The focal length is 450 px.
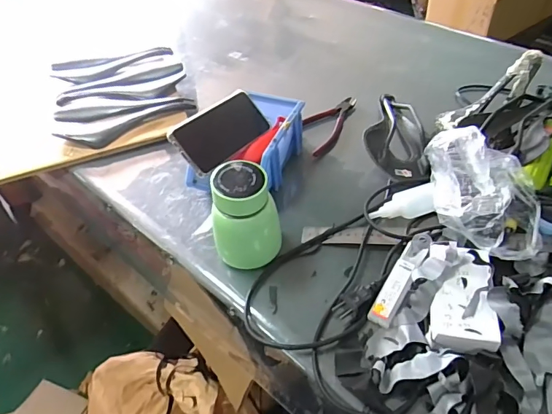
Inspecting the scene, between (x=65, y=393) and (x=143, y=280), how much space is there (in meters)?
0.391

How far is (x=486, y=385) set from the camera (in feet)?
1.357

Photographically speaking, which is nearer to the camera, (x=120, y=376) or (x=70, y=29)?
(x=120, y=376)

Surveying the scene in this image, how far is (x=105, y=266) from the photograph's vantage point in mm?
1437

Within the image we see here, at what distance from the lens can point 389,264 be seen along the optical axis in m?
0.529

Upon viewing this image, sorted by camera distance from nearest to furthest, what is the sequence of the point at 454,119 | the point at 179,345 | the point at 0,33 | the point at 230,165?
the point at 230,165
the point at 454,119
the point at 179,345
the point at 0,33

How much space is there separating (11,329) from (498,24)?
2.288 metres

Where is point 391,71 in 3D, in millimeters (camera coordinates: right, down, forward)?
(235, -275, 899)

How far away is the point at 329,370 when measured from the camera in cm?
46.0

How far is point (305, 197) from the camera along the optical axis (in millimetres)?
723

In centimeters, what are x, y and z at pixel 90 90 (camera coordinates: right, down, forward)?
(-34.7, -21.9, 85.3)

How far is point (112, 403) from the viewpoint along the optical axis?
3.624 feet

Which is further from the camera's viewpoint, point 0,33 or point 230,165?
point 0,33

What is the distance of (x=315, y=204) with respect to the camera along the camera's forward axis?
0.711 metres

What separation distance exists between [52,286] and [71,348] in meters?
0.283

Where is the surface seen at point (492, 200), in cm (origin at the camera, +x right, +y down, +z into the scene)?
(25.9, -0.8, 52.2)

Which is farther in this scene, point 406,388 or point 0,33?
point 0,33

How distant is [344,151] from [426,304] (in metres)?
0.348

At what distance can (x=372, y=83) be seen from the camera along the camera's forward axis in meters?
0.871

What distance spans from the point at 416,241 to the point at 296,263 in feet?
0.486

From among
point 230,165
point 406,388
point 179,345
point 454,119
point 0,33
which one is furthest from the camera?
point 0,33

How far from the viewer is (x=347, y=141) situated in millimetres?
776

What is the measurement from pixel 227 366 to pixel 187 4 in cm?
98.0
